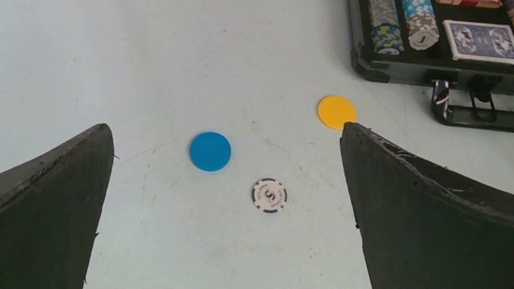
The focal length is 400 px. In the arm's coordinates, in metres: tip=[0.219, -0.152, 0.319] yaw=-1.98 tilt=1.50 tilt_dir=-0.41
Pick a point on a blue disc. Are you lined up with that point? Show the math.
Blue disc: pixel (210, 151)
Where the gripper would land if it went straight down: (213, 283)
Offset right in the picture ≈ -0.007 m
Offset up in the picture ≈ 0.145 m
Picture right, in the arm's axes = (cos(yaw), sin(yaw)) = (cos(-1.98), sin(-1.98)) = (-0.398, -0.917)
Picture up, in the arm's axes = (-sin(yaw), cos(yaw)) = (0.917, -0.398)
Move = offset right × picture right + offset up × picture up = -0.007 × (-0.398, -0.917) + 0.145 × (0.917, -0.398) = (0.136, -0.051) m
Goal = tip + move = (0.219, -0.152) + (0.136, -0.051) = (0.355, -0.203) m
Length of the move = √(0.136² + (-0.051)²) = 0.145 m
Lined up (within 0.02 m)? 0.145 ≥ 0.02, so no
